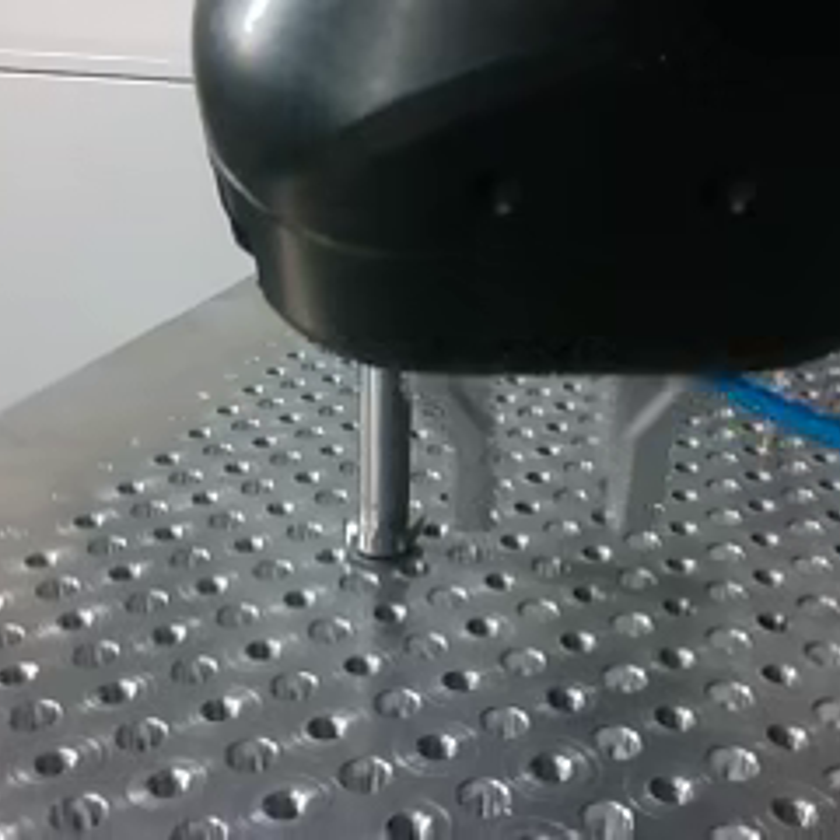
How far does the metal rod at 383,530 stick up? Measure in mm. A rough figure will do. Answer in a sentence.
In this pose, the height of the metal rod at 383,530 is 43 mm.
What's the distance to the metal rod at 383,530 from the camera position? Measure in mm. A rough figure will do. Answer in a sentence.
Looking through the camera, the metal rod at 383,530 is about 245 mm away.
